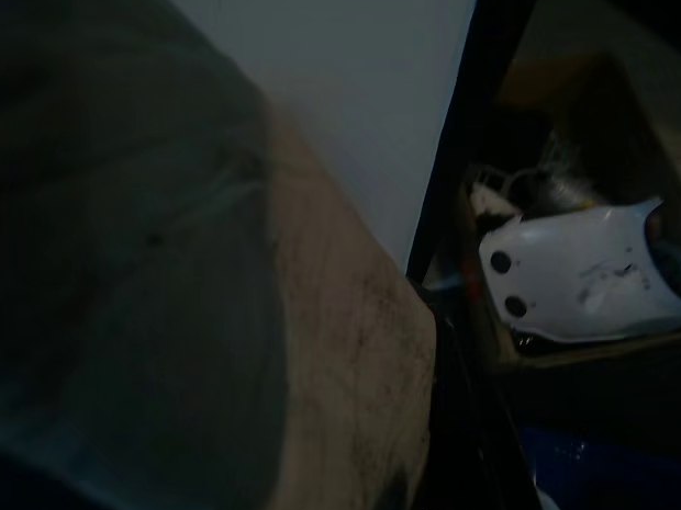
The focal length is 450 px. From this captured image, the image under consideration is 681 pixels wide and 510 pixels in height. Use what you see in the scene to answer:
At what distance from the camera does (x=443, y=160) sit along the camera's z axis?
1.196 feet

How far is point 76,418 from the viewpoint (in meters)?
0.063

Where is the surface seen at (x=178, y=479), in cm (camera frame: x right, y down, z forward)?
(-2.2, 3.1, 6.2)

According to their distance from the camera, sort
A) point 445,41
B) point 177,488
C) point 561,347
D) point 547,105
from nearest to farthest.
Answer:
point 177,488
point 445,41
point 561,347
point 547,105

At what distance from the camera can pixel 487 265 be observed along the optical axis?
620 mm

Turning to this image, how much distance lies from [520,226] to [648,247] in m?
0.206

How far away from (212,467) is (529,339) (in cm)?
60.8

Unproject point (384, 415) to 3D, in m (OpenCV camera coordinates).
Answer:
(0.006, 0.022, 0.060)

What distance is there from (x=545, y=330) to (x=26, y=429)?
0.623 metres

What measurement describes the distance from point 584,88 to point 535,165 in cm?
17.1

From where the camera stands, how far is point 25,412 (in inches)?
2.46

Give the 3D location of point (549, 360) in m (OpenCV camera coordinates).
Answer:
(0.274, 0.138, 0.577)

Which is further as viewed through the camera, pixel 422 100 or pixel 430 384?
pixel 422 100

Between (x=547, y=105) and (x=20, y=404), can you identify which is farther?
(x=547, y=105)

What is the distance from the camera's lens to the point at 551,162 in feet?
2.745

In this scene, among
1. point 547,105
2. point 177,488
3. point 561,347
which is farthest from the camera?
point 547,105

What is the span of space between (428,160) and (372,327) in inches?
12.54

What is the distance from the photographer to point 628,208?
67.2cm

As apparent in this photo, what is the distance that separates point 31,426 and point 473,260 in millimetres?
647

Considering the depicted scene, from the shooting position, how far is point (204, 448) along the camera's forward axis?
0.215 ft

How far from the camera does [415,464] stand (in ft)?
0.198

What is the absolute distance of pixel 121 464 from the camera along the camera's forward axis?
0.202 feet
